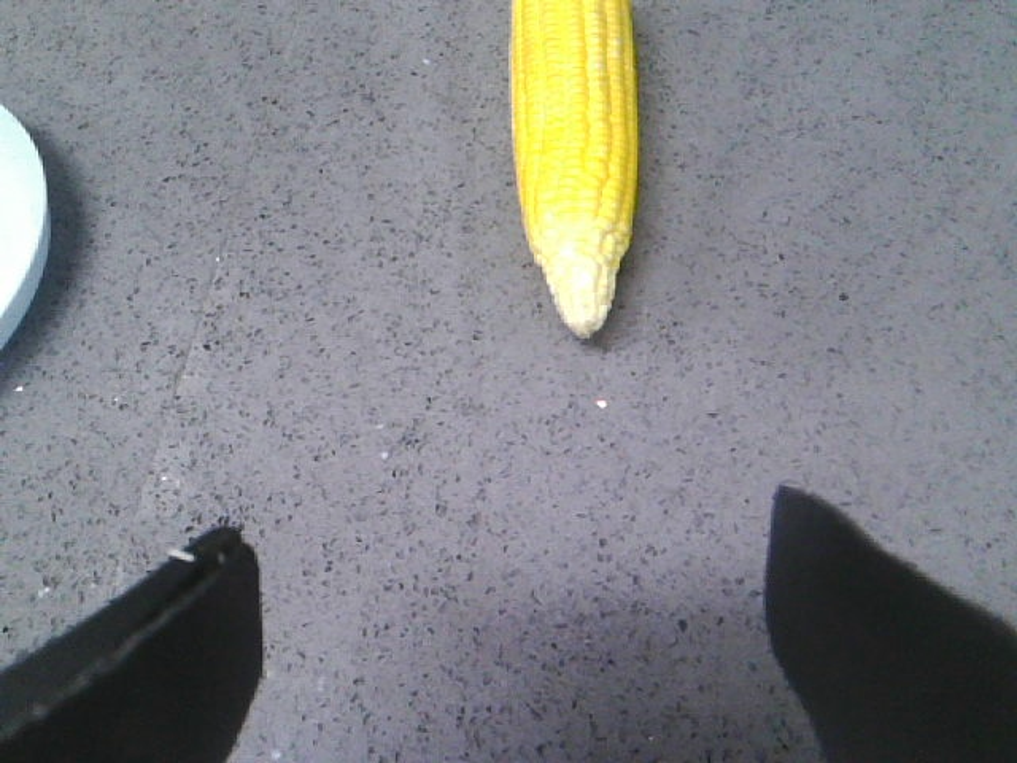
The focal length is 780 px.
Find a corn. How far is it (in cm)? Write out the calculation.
Location: (574, 48)
Edges: (515, 169), (636, 169)
Apparent size = 636 - 515 = 121 px
Physical size ≈ 4.4 cm
Depth = focal length * physical size / apparent size = 780 * 4.4 / 121 = 28.4 cm
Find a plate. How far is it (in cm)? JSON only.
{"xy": [23, 182], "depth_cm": 30.2}
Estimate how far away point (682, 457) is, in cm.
26.3
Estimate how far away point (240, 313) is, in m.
0.290
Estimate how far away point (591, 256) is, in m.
0.264
